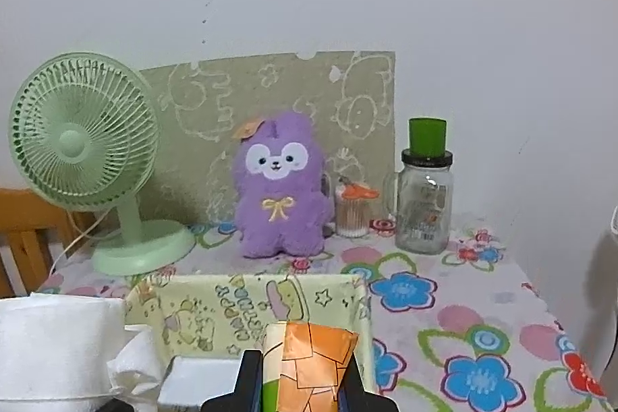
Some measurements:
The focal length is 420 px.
Prompt: In this image, is the fuzzy purple plush toy at column 283, row 212 narrower than 20 cm? Write 1 for yes and 0 for no.
Response: 1

Prompt: How far does the round green plastic fan at column 83, row 123 sit from the fuzzy purple plush toy at column 283, row 212? Answer in a sentence.
Response: The real-world distance between the fuzzy purple plush toy at column 283, row 212 and the round green plastic fan at column 83, row 123 is approximately 29.1 cm.

Prompt: Give me the range from the camera to the green lid at column 425, row 132. Answer in a sentence.
Response: The green lid at column 425, row 132 has a depth from the camera of 51.0 cm.

Prompt: Say which is nearer to the lens: the round green plastic fan at column 83, row 123 or the fuzzy purple plush toy at column 283, row 212. Answer in a sentence.
Response: Between the round green plastic fan at column 83, row 123 and the fuzzy purple plush toy at column 283, row 212, the one that comes first in depth is the round green plastic fan.

